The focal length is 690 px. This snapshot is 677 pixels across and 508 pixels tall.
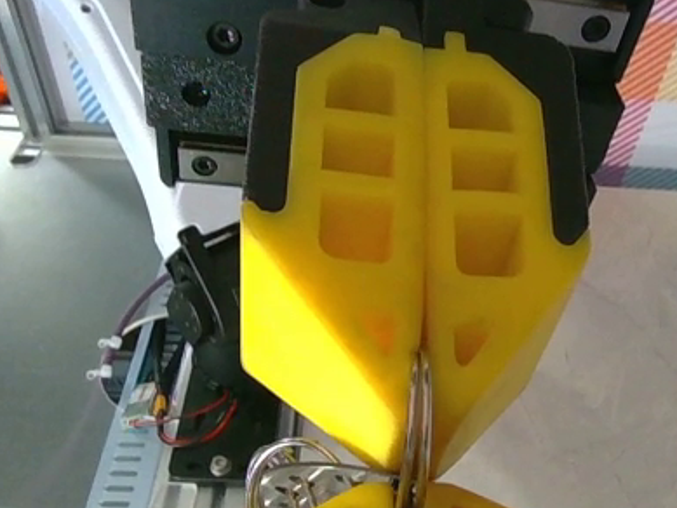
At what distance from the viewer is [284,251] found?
90 millimetres

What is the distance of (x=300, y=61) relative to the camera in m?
0.10

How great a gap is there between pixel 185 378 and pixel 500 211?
1.530 ft

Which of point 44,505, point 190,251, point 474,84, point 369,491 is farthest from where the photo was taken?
point 44,505

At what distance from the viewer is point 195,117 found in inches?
5.75

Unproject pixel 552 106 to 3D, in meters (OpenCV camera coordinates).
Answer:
(0.034, -0.023, 0.106)

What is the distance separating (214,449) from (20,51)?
17.74 inches

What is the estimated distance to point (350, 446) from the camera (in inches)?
3.80

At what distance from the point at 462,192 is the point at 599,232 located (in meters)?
0.62

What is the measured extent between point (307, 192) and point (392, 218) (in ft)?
0.04

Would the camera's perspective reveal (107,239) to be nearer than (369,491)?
No

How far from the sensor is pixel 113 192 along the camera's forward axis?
0.69 metres

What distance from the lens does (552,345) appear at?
560mm

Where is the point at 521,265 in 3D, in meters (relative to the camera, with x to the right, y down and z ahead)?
(0.026, 0.002, 0.094)

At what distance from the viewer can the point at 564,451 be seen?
0.49 metres

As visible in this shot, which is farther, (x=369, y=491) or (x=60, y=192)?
(x=60, y=192)

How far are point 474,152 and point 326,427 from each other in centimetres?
4.6

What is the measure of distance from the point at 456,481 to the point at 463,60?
416mm

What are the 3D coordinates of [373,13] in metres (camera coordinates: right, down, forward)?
(0.006, -0.041, 0.116)

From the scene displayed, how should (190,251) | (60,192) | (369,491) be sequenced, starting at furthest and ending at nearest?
(60,192)
(190,251)
(369,491)

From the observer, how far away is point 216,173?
16.2cm

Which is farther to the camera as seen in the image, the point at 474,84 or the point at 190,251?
the point at 190,251

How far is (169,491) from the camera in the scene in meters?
0.46
